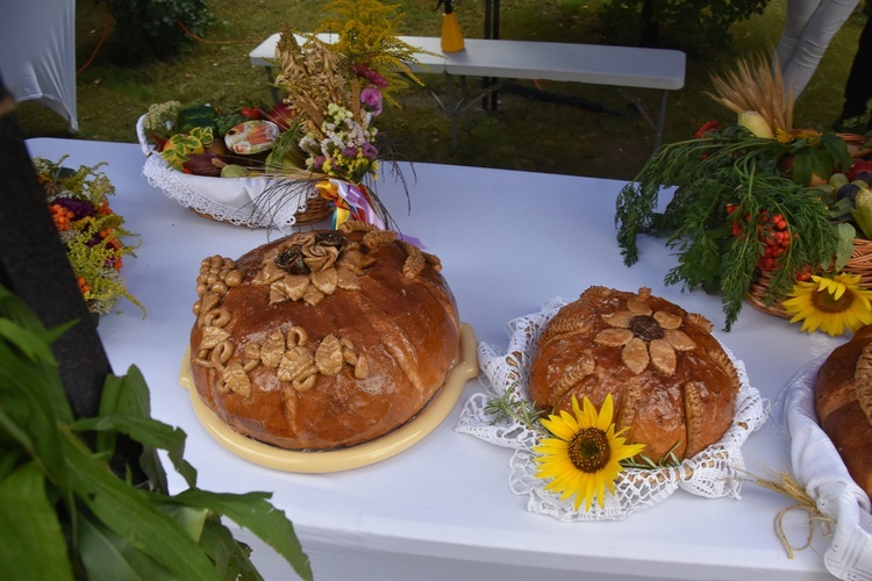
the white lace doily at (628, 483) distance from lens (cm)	120.0
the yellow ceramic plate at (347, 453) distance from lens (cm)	126.0
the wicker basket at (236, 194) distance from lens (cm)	163.4
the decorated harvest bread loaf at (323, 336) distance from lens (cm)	123.7
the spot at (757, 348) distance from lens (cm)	141.6
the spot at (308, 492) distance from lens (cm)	125.1
